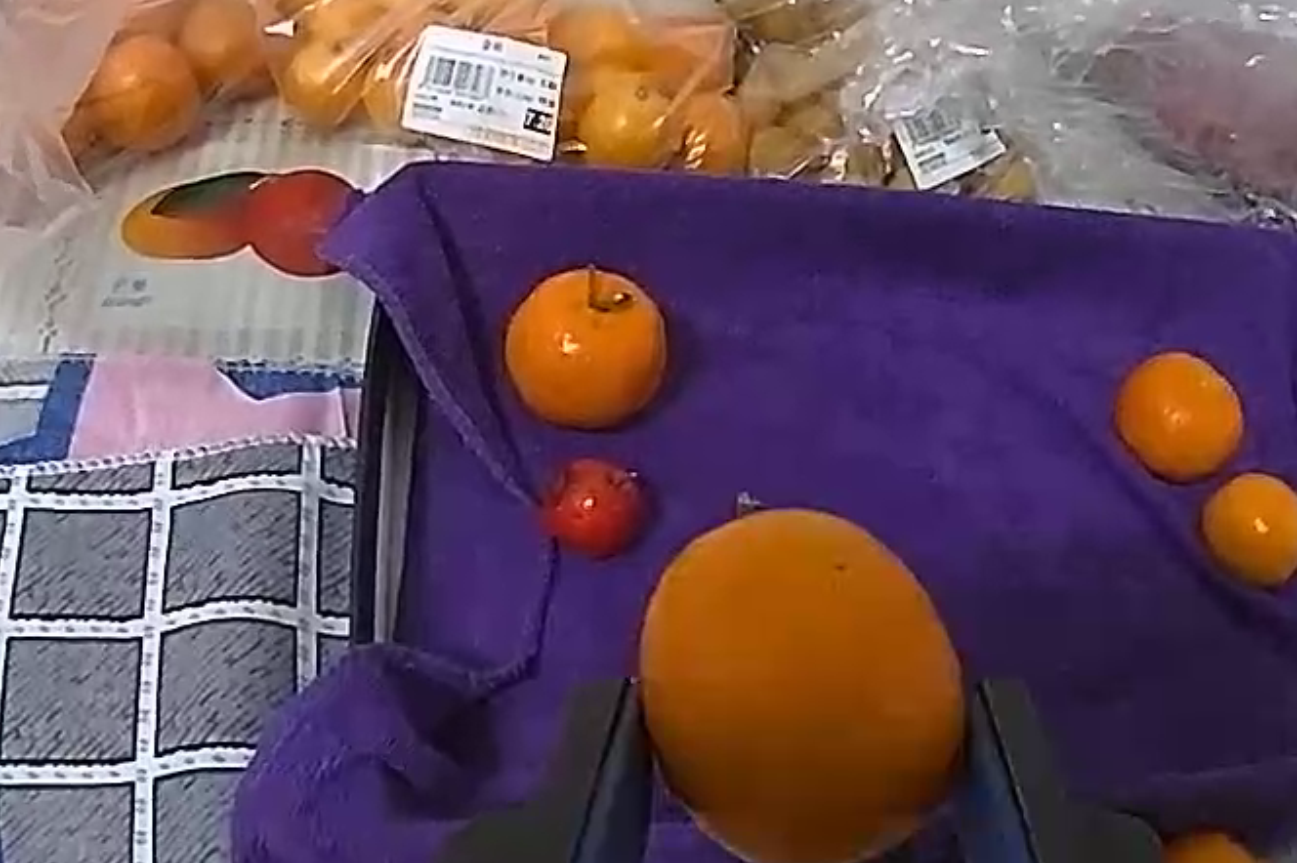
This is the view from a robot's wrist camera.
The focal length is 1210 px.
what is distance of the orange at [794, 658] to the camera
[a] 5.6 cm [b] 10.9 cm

b

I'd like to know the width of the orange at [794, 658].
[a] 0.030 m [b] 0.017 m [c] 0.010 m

a

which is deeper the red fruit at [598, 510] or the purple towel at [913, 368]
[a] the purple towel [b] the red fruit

a

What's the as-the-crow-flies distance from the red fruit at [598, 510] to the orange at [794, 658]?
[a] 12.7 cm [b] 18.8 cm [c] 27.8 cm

b

